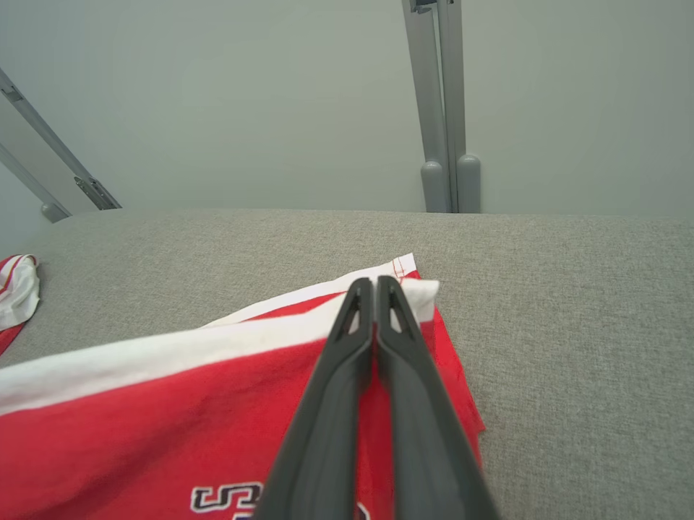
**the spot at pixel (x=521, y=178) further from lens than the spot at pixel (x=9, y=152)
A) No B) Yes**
A) No

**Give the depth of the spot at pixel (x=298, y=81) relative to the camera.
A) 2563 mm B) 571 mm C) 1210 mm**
B) 571 mm

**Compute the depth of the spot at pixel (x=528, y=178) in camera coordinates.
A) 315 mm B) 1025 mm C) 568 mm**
C) 568 mm

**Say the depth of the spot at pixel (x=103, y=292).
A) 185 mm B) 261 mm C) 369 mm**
C) 369 mm

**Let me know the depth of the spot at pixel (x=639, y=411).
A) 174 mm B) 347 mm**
A) 174 mm

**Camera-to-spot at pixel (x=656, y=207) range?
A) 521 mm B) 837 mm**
A) 521 mm

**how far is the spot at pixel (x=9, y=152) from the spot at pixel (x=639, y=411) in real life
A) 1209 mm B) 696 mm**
A) 1209 mm

